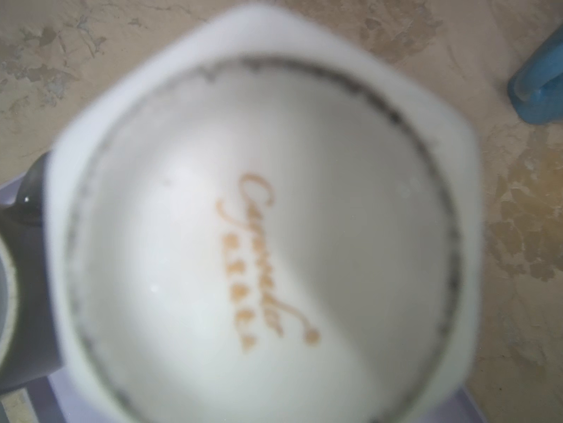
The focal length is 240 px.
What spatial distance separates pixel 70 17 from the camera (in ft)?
0.743

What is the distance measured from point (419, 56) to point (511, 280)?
0.671 feet

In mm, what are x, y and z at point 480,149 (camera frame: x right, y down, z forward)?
(182, -52, 219)

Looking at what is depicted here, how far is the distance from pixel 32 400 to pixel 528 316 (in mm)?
391

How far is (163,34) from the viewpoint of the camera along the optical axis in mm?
226

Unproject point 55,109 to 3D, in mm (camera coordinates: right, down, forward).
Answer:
(-208, -87, 214)

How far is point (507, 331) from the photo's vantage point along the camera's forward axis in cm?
19.8

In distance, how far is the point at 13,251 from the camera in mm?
85

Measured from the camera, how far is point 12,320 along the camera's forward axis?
0.266ft

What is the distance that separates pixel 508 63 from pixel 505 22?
42 mm

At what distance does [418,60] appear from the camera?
0.750 feet

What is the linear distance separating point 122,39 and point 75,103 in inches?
2.85

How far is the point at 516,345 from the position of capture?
0.645ft

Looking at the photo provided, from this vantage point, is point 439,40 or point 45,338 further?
point 439,40

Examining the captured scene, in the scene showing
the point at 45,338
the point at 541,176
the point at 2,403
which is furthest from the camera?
the point at 541,176

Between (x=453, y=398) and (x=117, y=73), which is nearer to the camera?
(x=453, y=398)

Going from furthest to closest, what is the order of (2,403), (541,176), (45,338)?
1. (541,176)
2. (2,403)
3. (45,338)

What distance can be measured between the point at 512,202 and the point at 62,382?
397 millimetres

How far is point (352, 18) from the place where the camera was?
0.233 metres

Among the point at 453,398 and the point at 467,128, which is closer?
the point at 453,398

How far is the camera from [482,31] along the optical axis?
0.769ft

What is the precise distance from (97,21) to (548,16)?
44.6 cm

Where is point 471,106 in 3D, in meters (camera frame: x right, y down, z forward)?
(0.178, -0.092, 0.224)
